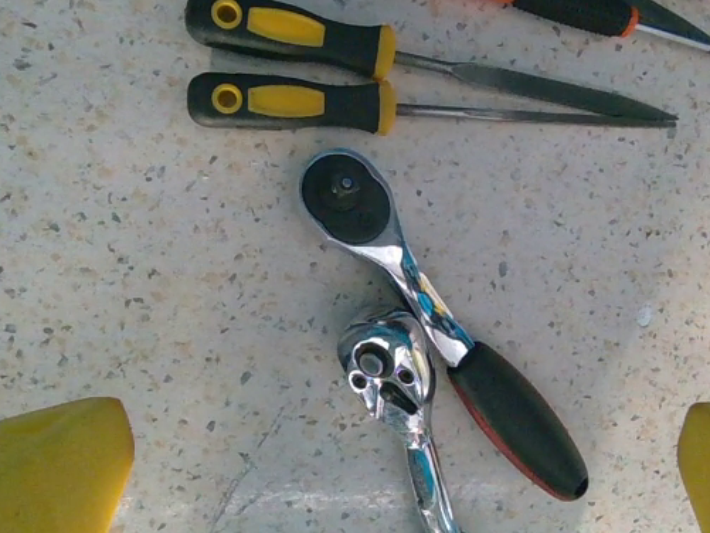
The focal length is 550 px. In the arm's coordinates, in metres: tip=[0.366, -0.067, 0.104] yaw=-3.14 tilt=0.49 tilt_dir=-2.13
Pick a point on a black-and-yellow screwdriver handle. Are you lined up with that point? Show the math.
Black-and-yellow screwdriver handle: pixel (227, 20)
Where the gripper would land: (326, 316)
Error right in the picture ≈ -0.030 m
Error up in the picture ≈ 0.090 m
Picture right, in the arm's axes = (cos(yaw), sin(yaw)) = (cos(-3.14), sin(-3.14)) = (-1.000, -0.002)
Picture up, in the arm's axes = (-sin(yaw), cos(yaw)) = (0.002, -1.000)
Move = error right × picture right + error up × picture up = -0.030 × (-1.000, -0.002) + 0.090 × (0.002, -1.000) = (0.030, -0.090) m
Goal = tip + move = (0.366, -0.067) + (0.030, -0.090) = (0.396, -0.157) m
Length of the move = √(0.030² + (-0.090)²) = 0.095 m
Lined up (within 0.02 m)? 0.095 ≥ 0.02, so no
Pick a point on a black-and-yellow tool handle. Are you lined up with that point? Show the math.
Black-and-yellow tool handle: pixel (223, 101)
Where the gripper would land: (326, 316)
Error right in the picture ≈ -0.031 m
Error up in the picture ≈ 0.067 m
Picture right, in the arm's axes = (cos(yaw), sin(yaw)) = (cos(-3.14), sin(-3.14)) = (-1.000, -0.002)
Picture up, in the arm's axes = (-sin(yaw), cos(yaw)) = (0.002, -1.000)
Move = error right × picture right + error up × picture up = -0.031 × (-1.000, -0.002) + 0.067 × (0.002, -1.000) = (0.031, -0.067) m
Goal = tip + move = (0.366, -0.067) + (0.031, -0.067) = (0.397, -0.134) m
Length of the move = √(0.031² + (-0.067)²) = 0.074 m
Lined up (within 0.02 m)? 0.074 ≥ 0.02, so no
